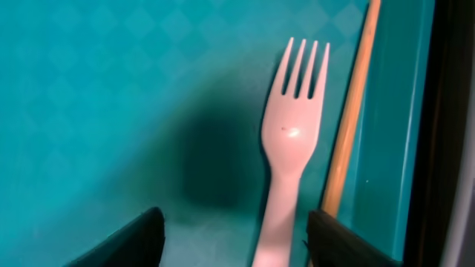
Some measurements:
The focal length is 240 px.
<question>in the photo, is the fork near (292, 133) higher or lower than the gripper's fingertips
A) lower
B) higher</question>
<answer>B</answer>
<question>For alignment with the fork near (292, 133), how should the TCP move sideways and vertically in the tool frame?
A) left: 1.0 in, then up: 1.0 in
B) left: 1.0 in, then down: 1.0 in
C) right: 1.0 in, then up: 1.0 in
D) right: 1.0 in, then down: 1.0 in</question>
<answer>C</answer>
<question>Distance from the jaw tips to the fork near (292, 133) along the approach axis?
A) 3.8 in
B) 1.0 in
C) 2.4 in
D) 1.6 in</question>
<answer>B</answer>
